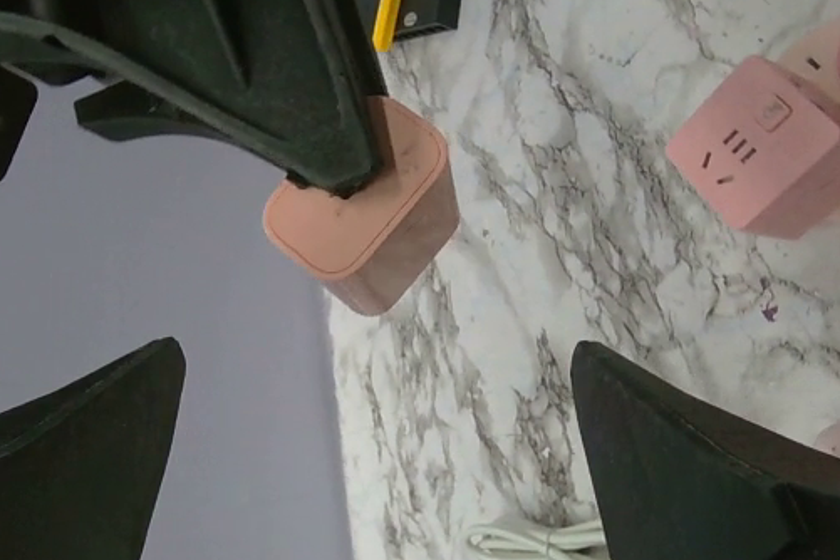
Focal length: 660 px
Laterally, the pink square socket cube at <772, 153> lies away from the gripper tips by 16 cm to the right.
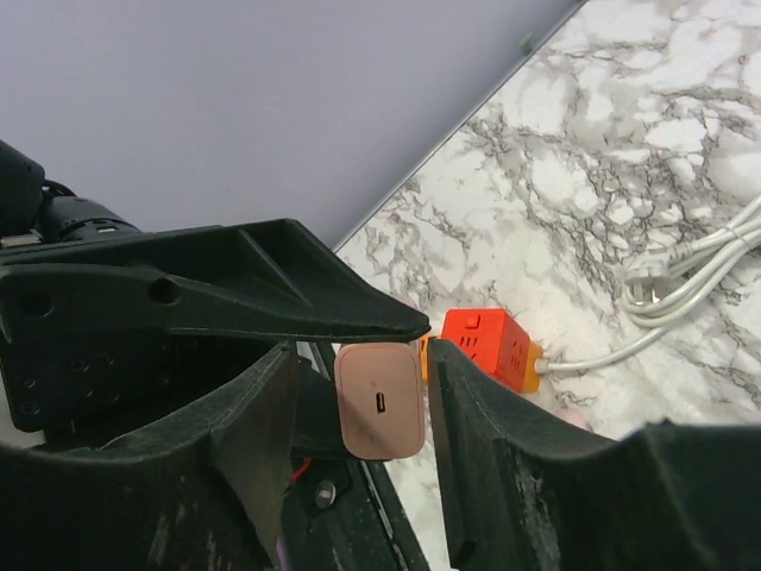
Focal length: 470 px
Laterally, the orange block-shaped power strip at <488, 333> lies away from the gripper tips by 9 cm to the right.
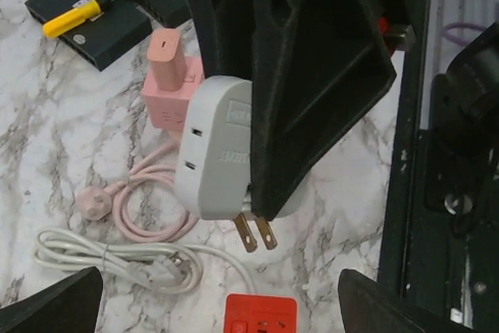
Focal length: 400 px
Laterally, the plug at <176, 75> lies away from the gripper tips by 5 cm to the left.
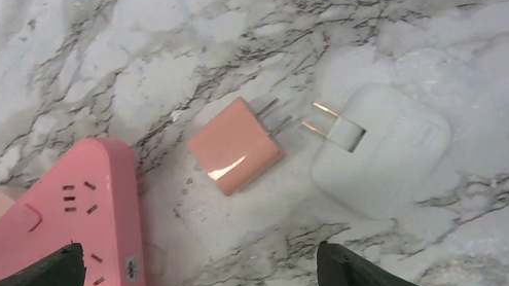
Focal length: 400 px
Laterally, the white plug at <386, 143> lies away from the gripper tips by 10 cm to the right.
